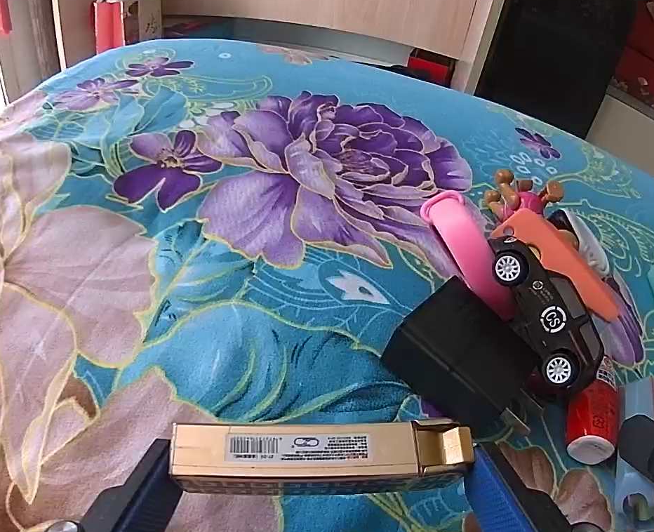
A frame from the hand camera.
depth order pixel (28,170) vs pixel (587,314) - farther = pixel (28,170)
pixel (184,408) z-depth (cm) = 14.4
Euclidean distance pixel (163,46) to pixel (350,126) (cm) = 26.8
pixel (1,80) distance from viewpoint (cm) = 100.3
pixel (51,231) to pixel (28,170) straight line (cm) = 6.8
